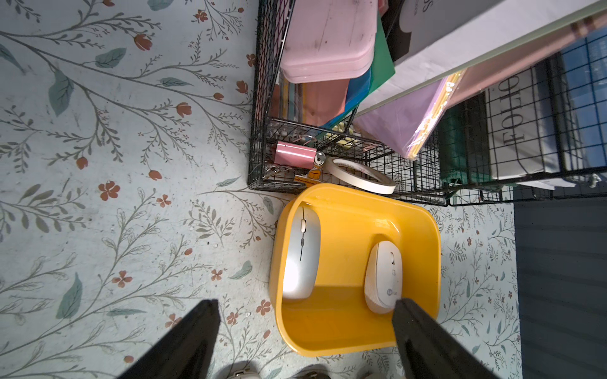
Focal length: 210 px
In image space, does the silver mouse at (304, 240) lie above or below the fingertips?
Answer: above
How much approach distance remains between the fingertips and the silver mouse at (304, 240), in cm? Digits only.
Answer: 13.7
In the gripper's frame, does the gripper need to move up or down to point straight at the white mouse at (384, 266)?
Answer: down
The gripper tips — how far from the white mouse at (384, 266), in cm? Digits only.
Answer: 25.0
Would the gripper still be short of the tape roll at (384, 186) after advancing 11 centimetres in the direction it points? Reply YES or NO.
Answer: YES
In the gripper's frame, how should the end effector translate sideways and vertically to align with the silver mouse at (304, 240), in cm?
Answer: right 0.2 and down 7.7
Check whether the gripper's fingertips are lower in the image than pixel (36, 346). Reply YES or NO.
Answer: NO
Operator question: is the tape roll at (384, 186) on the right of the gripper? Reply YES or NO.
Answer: YES
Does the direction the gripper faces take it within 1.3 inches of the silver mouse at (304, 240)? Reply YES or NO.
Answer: NO
